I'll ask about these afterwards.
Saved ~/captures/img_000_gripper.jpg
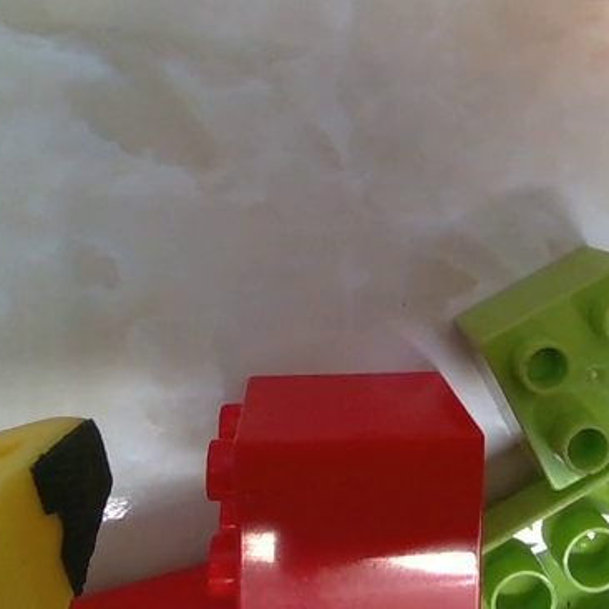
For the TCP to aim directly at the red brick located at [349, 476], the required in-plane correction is 0.3 centimetres to the left and 0.6 centimetres down.
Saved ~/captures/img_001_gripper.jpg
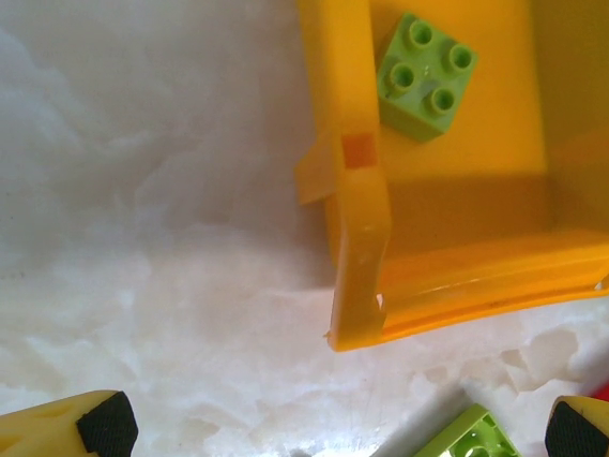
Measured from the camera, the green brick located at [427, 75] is 14.7 centimetres away.
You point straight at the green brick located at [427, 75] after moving 3.1 centimetres to the right and 6.6 centimetres up.
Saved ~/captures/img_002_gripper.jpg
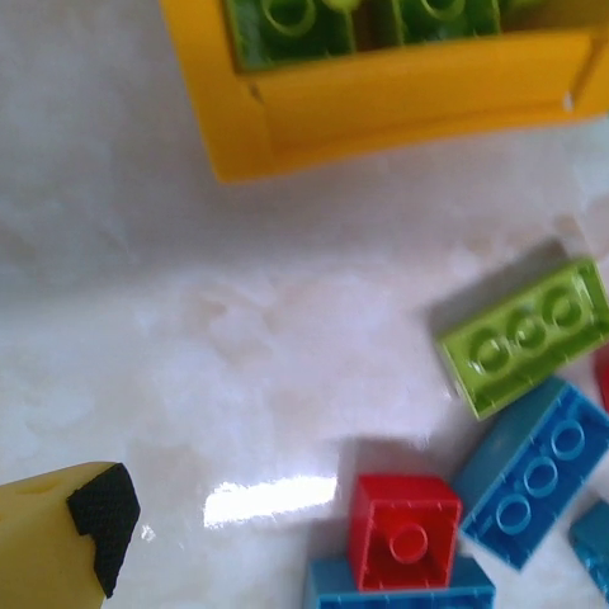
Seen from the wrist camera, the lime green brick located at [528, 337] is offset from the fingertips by 5.5 centimetres to the right.
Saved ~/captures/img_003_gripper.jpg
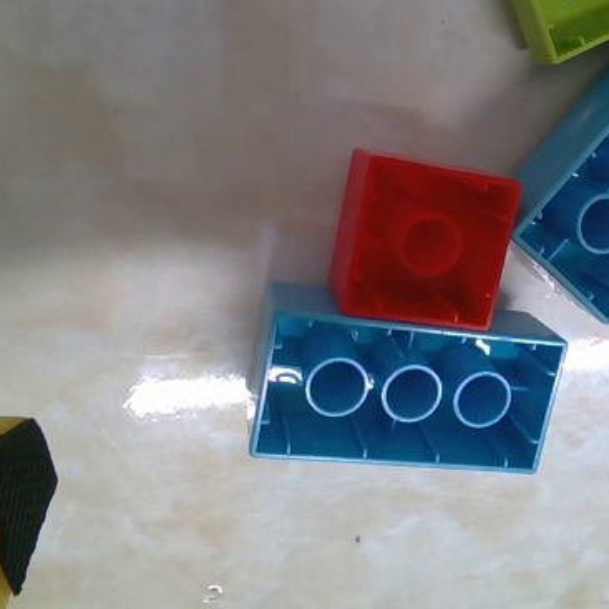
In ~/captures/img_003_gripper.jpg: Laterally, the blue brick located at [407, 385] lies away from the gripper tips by 0.9 centimetres to the right.
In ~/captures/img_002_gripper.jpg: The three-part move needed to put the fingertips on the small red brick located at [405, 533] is 0.9 centimetres to the right, 6.9 centimetres down and 4.7 centimetres forward.
